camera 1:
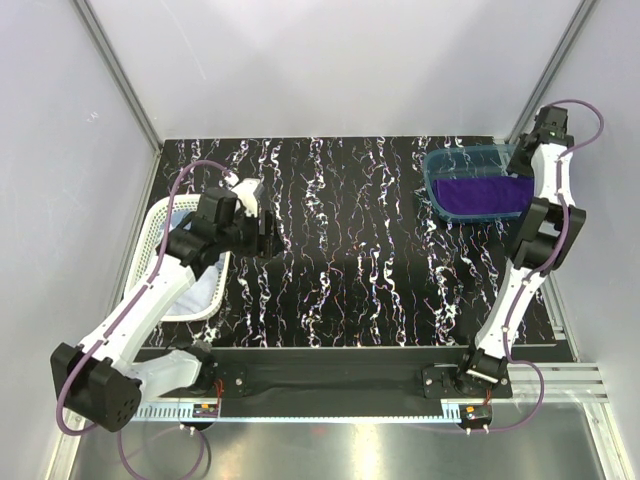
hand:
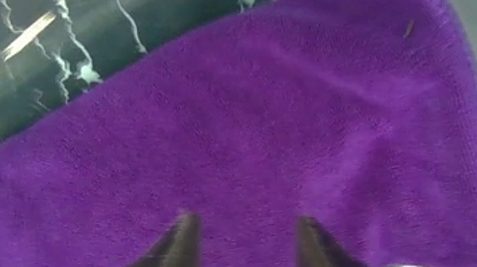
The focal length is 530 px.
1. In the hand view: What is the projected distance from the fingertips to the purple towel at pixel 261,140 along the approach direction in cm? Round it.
7 centimetres
